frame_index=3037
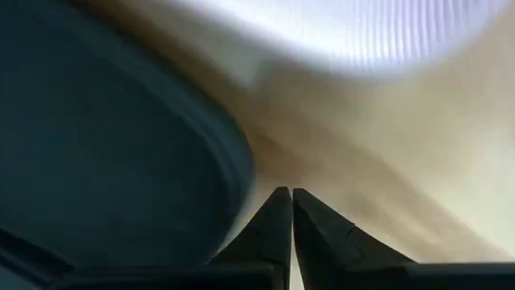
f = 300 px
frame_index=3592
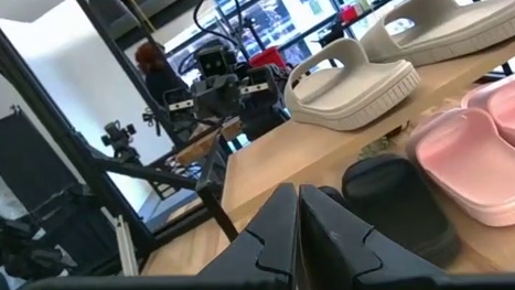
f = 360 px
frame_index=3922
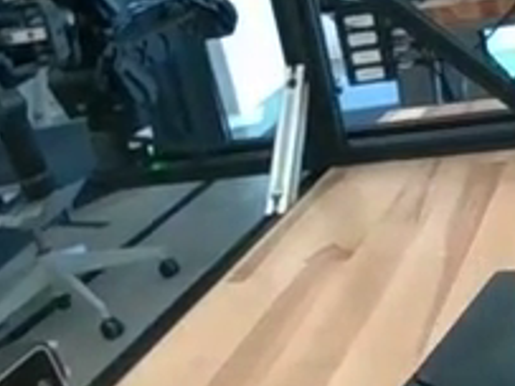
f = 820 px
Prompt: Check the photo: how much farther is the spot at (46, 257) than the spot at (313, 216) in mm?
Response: Approx. 2336 millimeters

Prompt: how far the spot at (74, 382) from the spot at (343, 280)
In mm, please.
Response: Approx. 179 millimeters

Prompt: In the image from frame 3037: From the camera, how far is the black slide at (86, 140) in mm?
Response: Approx. 122 millimeters

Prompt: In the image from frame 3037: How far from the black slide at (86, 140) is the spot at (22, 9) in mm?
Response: Approx. 49 millimeters

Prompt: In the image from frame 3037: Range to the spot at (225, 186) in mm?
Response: Approx. 120 millimeters

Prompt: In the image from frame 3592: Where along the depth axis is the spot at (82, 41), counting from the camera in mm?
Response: Approx. 3495 millimeters

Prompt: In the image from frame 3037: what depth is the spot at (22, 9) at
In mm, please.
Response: Approx. 107 millimeters

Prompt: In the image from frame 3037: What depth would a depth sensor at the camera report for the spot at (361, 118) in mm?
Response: Approx. 105 millimeters

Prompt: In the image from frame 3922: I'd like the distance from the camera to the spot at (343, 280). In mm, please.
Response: Approx. 586 millimeters

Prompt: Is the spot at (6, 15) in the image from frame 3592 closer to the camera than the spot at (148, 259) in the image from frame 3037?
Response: No

